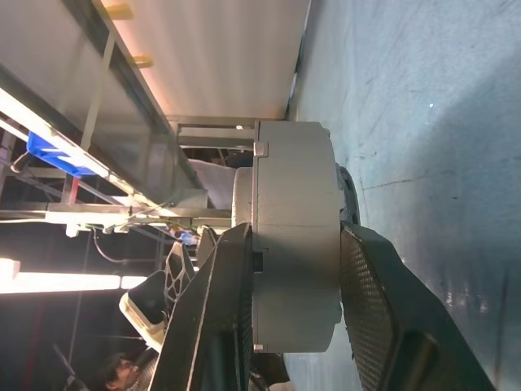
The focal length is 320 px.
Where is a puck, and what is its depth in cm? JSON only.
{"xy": [294, 179], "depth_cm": 9.6}
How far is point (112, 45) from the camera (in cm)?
64.4
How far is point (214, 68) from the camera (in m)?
0.842
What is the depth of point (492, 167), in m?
0.107
